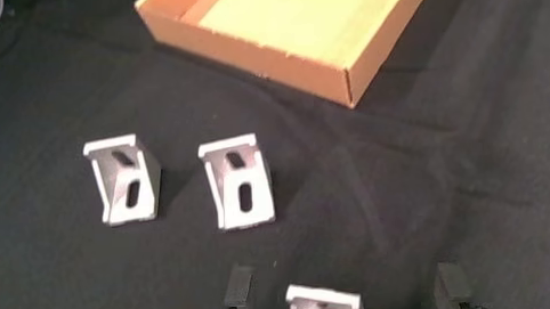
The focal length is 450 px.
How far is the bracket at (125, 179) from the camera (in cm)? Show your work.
True size ~ 5.6 cm
Edges: (117, 136), (133, 220)
Size in the image = sqrt((133 - 117)**2 + (220 - 136)**2) = 86 px
Depth = focal length * true size / size in the image = 450 * 5.6 / 86 = 29.3 cm
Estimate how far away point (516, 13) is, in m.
0.35
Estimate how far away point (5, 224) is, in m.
0.31
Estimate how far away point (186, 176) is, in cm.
31.0
